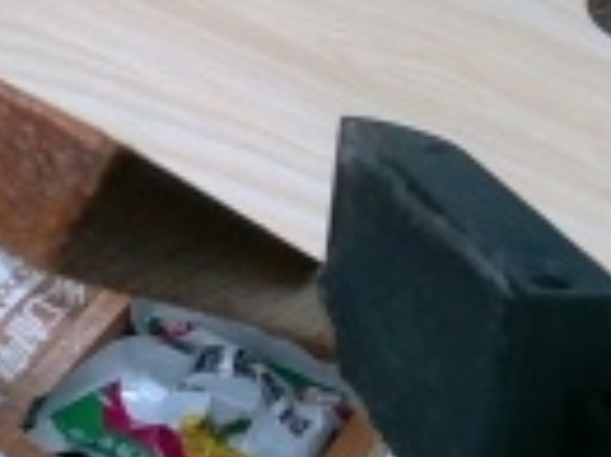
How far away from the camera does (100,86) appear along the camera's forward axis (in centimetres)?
36.7

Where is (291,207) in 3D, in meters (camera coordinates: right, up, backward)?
(-0.006, 0.007, -0.340)

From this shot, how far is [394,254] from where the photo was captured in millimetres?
91

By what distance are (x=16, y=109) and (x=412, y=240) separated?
3.6 centimetres

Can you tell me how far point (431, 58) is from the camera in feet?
1.302

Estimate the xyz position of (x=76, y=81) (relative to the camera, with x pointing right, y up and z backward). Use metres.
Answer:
(-0.084, 0.054, -0.368)

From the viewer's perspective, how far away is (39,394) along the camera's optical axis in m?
0.225

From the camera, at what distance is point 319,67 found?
388 mm

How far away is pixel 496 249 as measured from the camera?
3.17 inches

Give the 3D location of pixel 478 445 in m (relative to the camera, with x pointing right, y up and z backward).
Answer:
(0.012, -0.016, -0.081)

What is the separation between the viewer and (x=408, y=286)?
89mm

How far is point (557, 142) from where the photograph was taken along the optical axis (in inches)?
14.79

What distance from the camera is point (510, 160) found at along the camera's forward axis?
1.201 feet
